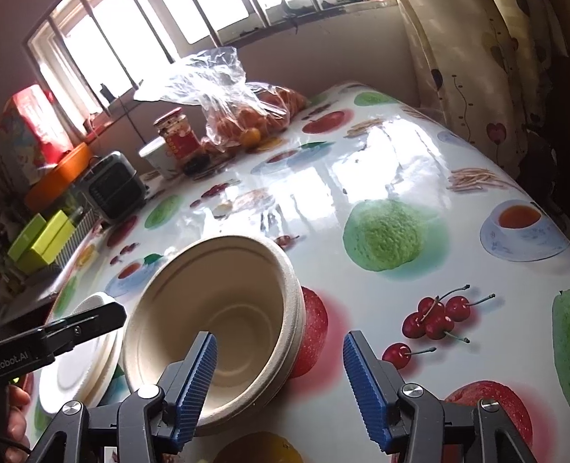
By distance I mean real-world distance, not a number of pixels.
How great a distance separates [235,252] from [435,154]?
0.24 m

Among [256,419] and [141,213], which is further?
[141,213]

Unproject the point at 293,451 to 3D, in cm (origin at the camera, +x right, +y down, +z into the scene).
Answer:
(0.6, 12.7, 12.4)

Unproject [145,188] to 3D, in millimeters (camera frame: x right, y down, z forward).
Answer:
(-312, -106, 567)

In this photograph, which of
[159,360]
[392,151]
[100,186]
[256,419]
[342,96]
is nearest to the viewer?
[256,419]

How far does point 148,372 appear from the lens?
0.533 feet

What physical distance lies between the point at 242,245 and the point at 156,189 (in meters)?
0.49

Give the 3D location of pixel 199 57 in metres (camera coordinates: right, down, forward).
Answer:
(-0.177, -0.381, 0.492)

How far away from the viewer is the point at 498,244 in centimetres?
16.5

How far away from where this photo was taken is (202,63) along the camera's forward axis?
493mm

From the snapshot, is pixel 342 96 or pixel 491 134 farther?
pixel 342 96

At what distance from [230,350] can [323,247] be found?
11.9 centimetres

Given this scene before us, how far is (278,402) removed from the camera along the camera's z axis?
0.15 metres

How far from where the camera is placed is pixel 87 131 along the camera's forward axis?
74.5 cm

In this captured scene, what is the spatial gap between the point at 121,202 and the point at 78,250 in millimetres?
249

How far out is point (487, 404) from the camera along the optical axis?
0.190 feet

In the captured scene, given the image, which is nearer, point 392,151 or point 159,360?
point 159,360

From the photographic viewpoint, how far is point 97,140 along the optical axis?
74.2 cm

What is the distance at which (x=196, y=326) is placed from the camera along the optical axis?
20.6 centimetres

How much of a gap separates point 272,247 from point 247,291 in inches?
1.93

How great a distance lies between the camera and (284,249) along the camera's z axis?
263mm

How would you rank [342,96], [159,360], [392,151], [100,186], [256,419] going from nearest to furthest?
[256,419] → [159,360] → [392,151] → [100,186] → [342,96]

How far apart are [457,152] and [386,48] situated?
0.53m
